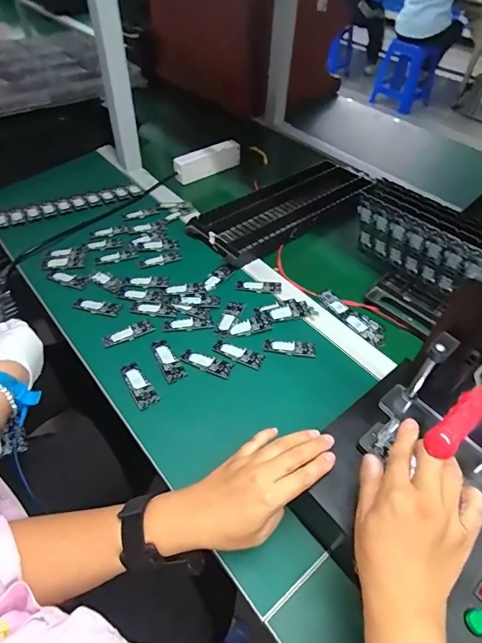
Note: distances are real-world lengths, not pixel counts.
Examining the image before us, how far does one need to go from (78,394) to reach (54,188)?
0.460 m

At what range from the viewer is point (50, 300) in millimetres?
634

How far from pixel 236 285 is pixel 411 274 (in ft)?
0.942

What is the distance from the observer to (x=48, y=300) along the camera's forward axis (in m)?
0.634

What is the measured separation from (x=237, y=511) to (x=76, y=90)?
1.043 metres

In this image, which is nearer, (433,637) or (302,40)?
(433,637)

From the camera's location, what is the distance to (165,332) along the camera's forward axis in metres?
0.595

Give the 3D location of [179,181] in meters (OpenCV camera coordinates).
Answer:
(-0.139, -0.318, 0.916)

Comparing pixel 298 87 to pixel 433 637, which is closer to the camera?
pixel 433 637

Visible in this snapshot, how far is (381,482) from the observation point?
12.68 inches

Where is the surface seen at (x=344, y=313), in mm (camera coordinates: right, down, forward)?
(167, -13, 651)

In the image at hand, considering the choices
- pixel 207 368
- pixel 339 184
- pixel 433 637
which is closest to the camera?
pixel 433 637

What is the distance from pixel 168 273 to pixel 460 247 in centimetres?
44.5

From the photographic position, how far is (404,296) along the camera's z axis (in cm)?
66.2

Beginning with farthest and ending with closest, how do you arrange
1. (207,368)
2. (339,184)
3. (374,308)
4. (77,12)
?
(77,12), (339,184), (374,308), (207,368)

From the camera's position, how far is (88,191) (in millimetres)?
866

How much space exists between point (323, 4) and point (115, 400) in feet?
4.072

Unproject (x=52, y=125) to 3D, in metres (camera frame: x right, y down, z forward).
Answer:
(-0.476, -0.495, 1.017)

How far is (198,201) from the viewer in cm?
96.7

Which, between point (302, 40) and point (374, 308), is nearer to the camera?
point (374, 308)

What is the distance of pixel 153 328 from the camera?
0.605 m

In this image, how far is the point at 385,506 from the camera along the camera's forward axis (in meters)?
0.301

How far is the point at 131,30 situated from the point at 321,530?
61.97 inches
